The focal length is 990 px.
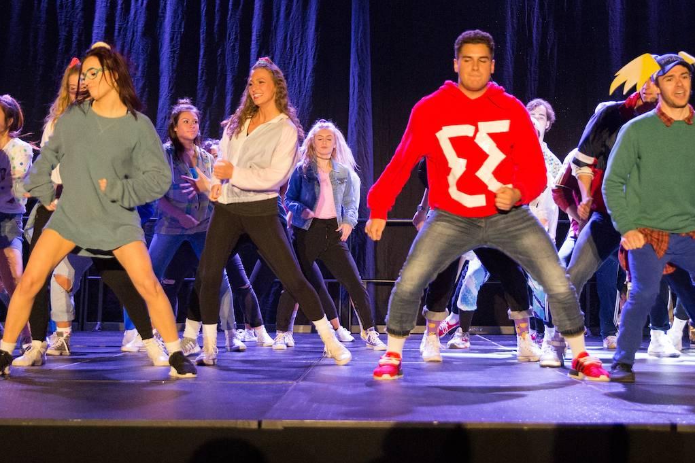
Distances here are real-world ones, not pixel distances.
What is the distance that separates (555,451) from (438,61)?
6794 millimetres

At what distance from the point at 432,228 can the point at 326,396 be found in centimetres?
115

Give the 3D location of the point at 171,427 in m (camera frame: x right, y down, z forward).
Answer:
(-0.58, 0.65, 3.36)

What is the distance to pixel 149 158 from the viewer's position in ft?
16.8

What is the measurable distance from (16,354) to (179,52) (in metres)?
3.98

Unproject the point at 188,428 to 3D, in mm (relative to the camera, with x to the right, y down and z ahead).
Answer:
(-523, 648, 3351)

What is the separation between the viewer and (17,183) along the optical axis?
19.0 ft

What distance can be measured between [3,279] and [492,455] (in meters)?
5.10

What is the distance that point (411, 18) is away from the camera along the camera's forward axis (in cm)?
963

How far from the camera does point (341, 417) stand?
3494 mm

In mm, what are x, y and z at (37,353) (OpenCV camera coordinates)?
(-1766, 690, 5833)

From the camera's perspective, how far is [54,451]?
3.36 meters

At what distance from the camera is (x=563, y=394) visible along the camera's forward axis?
4.28m

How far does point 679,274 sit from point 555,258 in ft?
3.38

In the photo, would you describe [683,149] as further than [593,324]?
No

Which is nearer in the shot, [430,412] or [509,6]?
[430,412]

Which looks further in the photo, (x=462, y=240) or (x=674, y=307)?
(x=674, y=307)

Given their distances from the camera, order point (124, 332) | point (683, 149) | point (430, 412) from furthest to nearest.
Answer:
point (124, 332) → point (683, 149) → point (430, 412)

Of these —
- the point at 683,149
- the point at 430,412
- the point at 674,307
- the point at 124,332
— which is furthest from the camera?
the point at 124,332

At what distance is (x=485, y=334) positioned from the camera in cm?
986

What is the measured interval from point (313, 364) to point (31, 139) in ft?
17.5

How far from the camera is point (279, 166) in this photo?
18.8 feet

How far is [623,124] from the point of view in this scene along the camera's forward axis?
5.85 m
